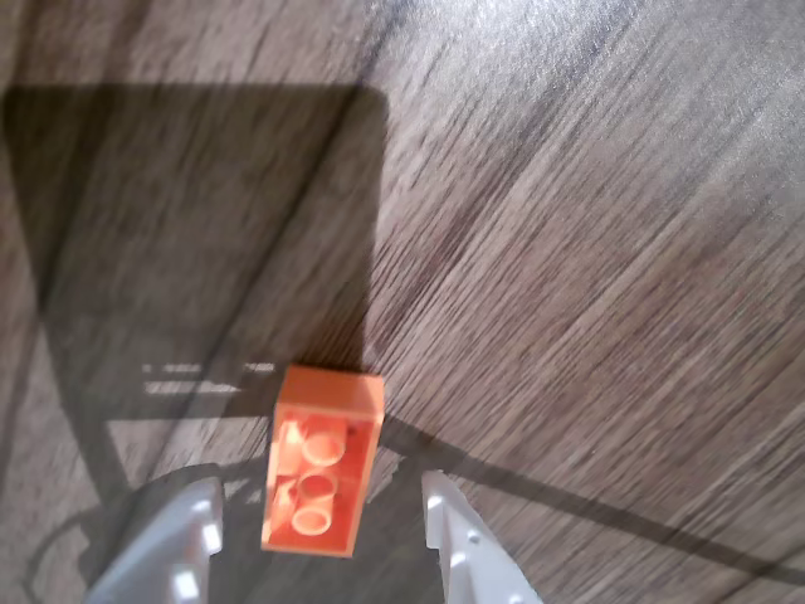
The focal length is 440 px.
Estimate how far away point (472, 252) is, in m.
0.066
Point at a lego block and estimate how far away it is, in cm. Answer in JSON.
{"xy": [320, 462], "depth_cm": 6.9}
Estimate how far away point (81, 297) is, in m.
0.070
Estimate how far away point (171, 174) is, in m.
0.062
